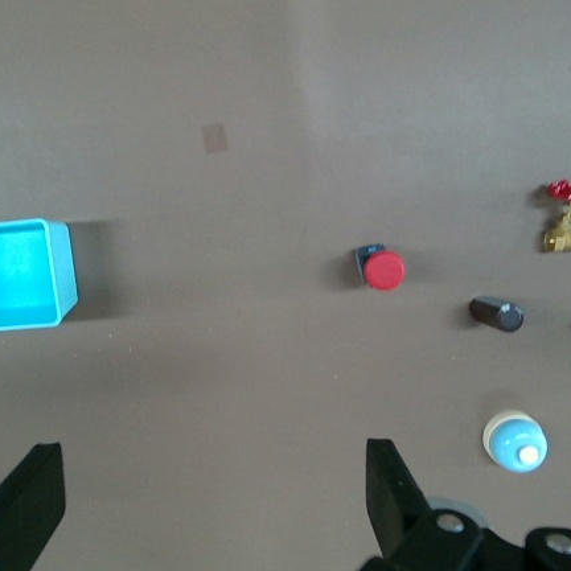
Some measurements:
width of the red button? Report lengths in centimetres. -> About 3.9 cm
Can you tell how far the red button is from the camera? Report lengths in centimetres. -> About 49.3 cm
